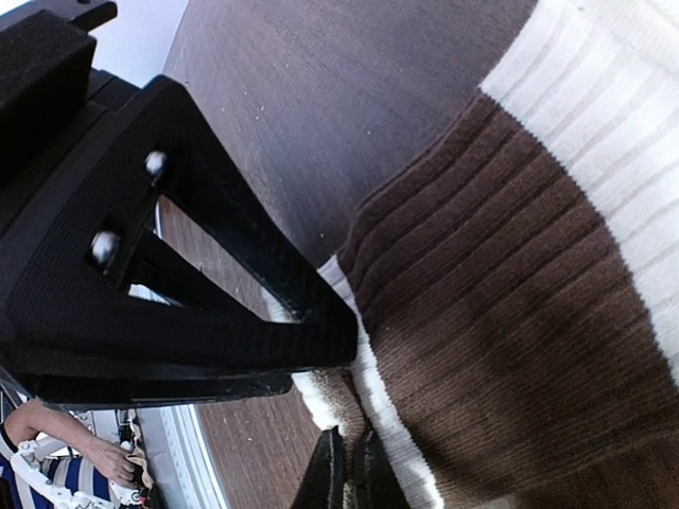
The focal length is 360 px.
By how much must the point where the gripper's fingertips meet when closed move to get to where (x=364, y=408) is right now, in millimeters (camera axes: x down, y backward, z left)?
(-10, -4, -4)

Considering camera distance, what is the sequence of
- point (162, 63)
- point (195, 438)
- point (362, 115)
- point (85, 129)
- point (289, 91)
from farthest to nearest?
point (162, 63)
point (195, 438)
point (289, 91)
point (362, 115)
point (85, 129)

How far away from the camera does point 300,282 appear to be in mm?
85

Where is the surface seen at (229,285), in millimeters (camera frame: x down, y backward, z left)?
(17, -179, 59)

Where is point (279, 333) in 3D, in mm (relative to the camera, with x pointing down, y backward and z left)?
(17, -73, 14)

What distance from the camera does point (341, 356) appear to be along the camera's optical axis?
85mm

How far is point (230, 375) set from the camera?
0.064 m

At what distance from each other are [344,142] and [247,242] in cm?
5.0

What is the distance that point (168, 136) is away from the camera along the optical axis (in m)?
0.064

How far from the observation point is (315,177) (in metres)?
0.123

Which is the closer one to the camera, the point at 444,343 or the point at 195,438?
the point at 444,343

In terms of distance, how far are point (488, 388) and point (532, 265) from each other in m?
0.027

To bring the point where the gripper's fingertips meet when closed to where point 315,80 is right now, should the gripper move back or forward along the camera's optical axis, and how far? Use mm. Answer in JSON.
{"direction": "forward", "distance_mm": 33}

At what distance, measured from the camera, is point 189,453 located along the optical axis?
0.250 metres

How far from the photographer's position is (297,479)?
12.8 centimetres

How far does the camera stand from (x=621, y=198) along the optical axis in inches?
1.94

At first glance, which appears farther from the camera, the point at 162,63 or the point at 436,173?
the point at 162,63

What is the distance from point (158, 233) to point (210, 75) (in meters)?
0.171

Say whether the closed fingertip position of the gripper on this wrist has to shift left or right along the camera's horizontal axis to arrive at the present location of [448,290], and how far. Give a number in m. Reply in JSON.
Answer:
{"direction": "right", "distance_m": 0.021}

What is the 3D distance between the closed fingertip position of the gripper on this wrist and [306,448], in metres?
0.041

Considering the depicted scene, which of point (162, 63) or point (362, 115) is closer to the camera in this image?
point (362, 115)

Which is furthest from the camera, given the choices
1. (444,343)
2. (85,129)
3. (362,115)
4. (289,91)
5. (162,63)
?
(162,63)

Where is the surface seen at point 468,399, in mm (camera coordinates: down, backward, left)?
(32, -71, -27)

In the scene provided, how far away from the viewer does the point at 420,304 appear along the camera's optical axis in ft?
0.272

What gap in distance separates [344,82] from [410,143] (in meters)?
0.040

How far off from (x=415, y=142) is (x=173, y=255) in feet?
0.270
